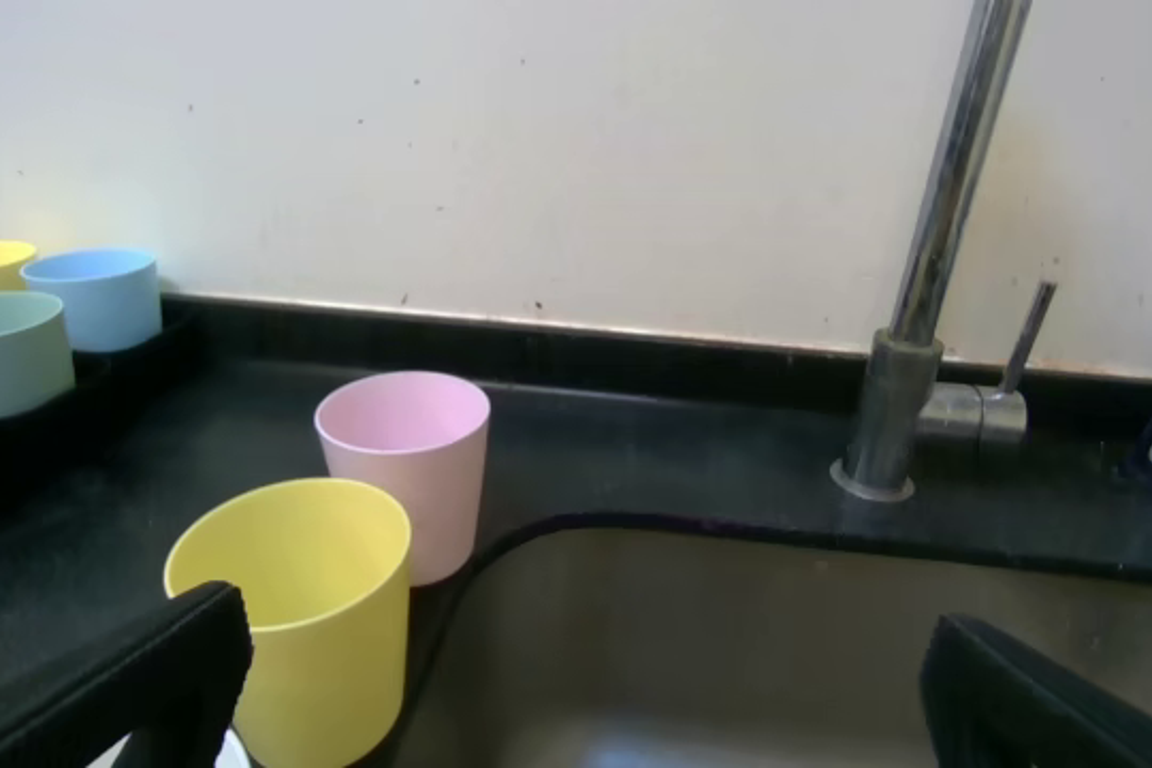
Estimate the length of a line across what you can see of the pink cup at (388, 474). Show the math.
True size ≈ 6.5 cm
Opposite edges: (330, 468), (480, 484)
Apparent size = √((480 − 330)² + (484 − 468)²) = 151 px
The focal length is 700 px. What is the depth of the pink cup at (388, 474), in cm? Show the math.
Depth = focal length × true size / apparent size = 700 × 6.5 / 151 = 30.1 cm
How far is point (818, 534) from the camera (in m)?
0.371
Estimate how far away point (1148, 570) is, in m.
0.359
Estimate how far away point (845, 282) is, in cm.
46.4
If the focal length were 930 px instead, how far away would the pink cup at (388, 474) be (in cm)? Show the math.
Depth = focal length × true size / apparent size = 930 × 6.5 / 151 = 40.0 cm
